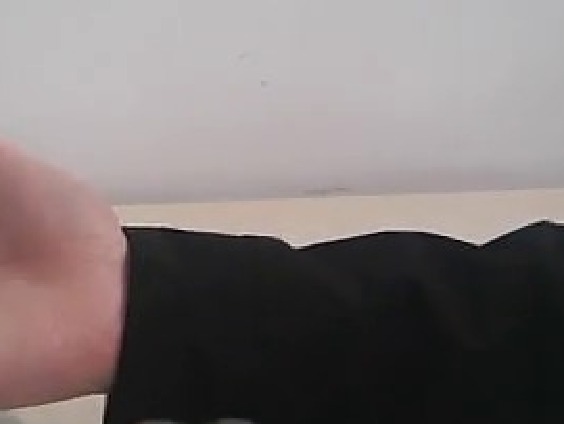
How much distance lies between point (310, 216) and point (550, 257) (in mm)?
358

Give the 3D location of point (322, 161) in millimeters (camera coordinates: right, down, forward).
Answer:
(27, -34, 701)

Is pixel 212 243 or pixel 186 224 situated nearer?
pixel 212 243

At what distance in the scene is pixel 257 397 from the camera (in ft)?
0.959

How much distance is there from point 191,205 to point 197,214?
16 mm

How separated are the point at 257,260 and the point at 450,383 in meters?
0.065

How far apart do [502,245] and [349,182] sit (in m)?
0.390

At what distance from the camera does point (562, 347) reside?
29.8 centimetres

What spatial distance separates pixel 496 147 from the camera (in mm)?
716

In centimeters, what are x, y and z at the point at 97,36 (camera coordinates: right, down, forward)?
(-11.4, -10.9, 63.1)

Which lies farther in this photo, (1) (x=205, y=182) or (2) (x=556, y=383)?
(1) (x=205, y=182)

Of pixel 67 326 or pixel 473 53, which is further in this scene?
pixel 473 53

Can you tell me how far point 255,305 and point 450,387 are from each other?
0.193 feet

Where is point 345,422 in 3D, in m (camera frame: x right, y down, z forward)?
(0.018, 0.060, 0.297)

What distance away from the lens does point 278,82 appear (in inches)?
26.16

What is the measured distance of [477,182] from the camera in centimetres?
72.9

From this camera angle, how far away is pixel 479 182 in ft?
2.393

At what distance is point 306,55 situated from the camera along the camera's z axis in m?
0.657

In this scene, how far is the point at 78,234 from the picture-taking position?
29.8 centimetres

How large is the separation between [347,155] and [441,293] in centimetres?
40.1

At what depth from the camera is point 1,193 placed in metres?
0.304
